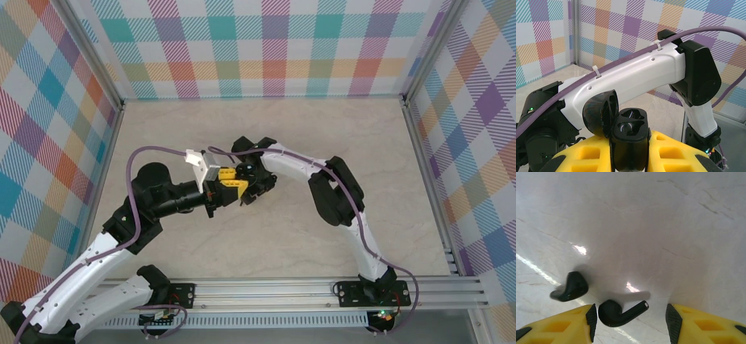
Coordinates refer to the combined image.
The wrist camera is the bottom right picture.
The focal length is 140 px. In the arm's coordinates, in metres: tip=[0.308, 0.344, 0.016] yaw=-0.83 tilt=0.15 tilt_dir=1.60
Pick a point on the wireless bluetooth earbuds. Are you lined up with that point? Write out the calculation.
Wireless bluetooth earbuds: at (610, 313)
Going straight down, the gripper lands at: (631, 311)
Offset right in the image ~ -0.012 m
Offset up in the image ~ 0.003 m
Image right, in the arm's axes = (cos(yaw), sin(yaw)) = (cos(-0.83), sin(-0.83)) = (0.675, -0.738)
Image up, in the arm's axes = (-sin(yaw), cos(yaw)) = (0.738, 0.675)
Move = offset right * image right + offset up * image up = -0.012 * (0.675, -0.738) + 0.003 * (0.738, 0.675) = (-0.006, 0.011) m
Goal = tip + move = (0.308, 0.344) + (-0.006, 0.011) = (0.302, 0.355) m
Distance to move = sqrt((-0.006)**2 + 0.011**2) = 0.013 m
Lined up (within 0.02 m)? 0.013 < 0.02, so yes
